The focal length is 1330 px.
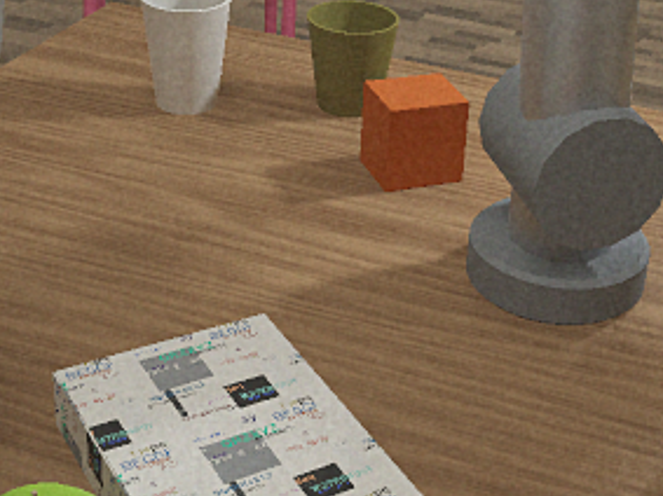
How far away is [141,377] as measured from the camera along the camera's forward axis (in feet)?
2.468

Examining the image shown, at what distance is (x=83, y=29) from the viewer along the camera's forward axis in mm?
1267

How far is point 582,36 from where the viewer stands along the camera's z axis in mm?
784

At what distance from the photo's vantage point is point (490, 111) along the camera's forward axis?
0.881m

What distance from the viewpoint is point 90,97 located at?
1.140 m

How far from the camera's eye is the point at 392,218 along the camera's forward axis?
98.1 cm

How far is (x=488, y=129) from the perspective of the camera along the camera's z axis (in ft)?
2.892

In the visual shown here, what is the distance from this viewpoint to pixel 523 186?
832 mm
